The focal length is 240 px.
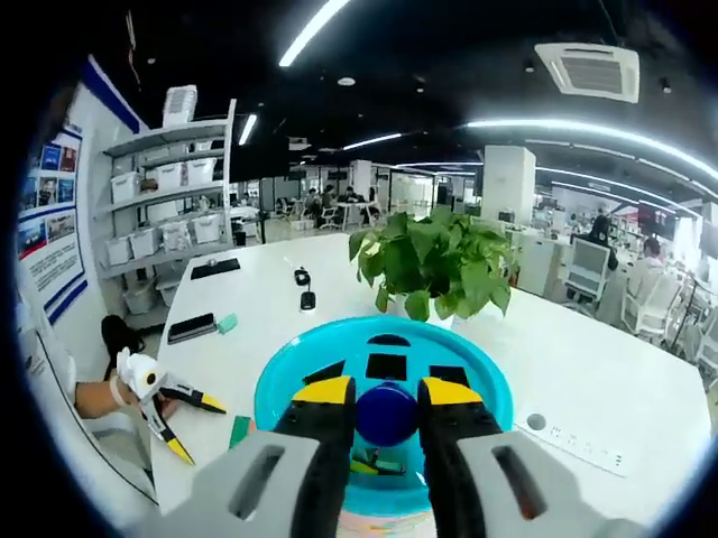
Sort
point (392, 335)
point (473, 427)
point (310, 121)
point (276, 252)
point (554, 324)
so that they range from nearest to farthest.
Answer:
point (473, 427) < point (392, 335) < point (554, 324) < point (276, 252) < point (310, 121)

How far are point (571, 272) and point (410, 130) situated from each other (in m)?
3.917

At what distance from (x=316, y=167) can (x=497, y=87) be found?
4.642m

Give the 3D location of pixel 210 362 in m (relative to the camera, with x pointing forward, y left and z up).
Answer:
(0.402, 0.374, -0.199)

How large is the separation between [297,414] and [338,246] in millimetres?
1401

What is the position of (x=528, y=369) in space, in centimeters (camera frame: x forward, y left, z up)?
(41.4, -33.6, -21.2)

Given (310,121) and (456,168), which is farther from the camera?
(456,168)

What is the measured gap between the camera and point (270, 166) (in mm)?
1897

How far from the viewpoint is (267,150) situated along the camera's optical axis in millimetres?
1818

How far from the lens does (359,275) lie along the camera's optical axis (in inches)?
21.85

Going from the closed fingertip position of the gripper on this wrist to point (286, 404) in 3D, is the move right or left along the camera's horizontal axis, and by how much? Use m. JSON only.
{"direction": "left", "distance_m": 0.077}

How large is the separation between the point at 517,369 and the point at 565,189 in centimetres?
578.6

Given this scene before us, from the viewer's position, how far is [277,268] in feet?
3.323

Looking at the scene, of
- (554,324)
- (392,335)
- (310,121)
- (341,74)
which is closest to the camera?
(392,335)

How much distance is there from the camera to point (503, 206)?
489.0 centimetres

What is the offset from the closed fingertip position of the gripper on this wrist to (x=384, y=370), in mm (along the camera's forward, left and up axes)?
(61, 6, -27)

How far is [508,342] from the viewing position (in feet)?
1.697

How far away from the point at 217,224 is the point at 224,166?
1.909ft

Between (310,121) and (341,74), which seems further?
(310,121)

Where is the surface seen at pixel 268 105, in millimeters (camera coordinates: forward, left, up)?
(2788, 1764, 2723)

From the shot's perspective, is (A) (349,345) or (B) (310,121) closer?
(A) (349,345)

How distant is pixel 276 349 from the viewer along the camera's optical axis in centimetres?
48.5

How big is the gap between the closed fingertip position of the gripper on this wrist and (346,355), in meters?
0.089

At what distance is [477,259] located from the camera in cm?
42.3

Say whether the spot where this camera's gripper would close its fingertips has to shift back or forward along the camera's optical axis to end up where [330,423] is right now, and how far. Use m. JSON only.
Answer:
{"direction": "back", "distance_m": 0.061}

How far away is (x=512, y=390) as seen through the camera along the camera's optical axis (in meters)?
0.366

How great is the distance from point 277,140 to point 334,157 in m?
3.936
